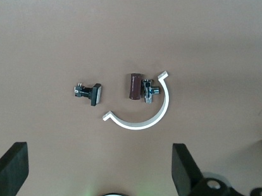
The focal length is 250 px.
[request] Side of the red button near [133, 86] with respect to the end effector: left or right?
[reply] right
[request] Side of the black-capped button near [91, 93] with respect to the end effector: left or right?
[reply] left
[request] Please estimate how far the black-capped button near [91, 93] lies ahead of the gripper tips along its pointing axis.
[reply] approx. 43.5 centimetres
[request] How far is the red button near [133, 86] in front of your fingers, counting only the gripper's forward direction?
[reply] approx. 42.7 centimetres
